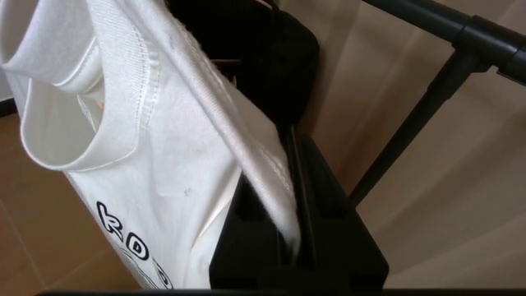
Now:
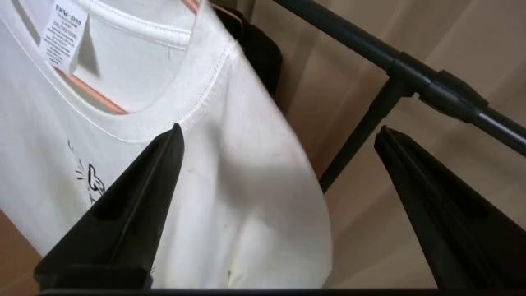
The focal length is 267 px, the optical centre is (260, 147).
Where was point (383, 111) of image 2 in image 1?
[445, 91]
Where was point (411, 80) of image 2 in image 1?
[487, 51]
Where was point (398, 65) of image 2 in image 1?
[468, 33]
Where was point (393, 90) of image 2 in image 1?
[460, 64]
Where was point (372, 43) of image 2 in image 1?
[433, 10]
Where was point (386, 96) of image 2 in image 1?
[451, 73]
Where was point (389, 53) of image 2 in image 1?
[457, 19]
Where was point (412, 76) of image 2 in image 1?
[489, 45]
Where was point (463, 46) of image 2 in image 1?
out of view
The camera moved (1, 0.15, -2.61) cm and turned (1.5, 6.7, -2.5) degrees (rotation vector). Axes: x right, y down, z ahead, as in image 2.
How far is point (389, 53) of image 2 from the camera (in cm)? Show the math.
In image 1: (457, 19)
Lens distortion: small
Corrected for the turn = (457, 19) rotated by (-1.5, -6.7, 2.5) degrees = (415, 44)
Disparity in x = 415 - 389 = 26 px
Pixels from centre = 415 - 260 = 155 px
Depth = (focal length * move right - pixels from centre * move ahead) / disparity = (267 * 1 - 155 * (-2.61)) / 26 = (267 - (-404.55)) / 26 = 671.55 / 26 = 25.8 cm
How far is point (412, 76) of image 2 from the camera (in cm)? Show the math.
In image 1: (489, 45)
Lens distortion: too large to triangulate
Estimated depth ~ 24.2 cm
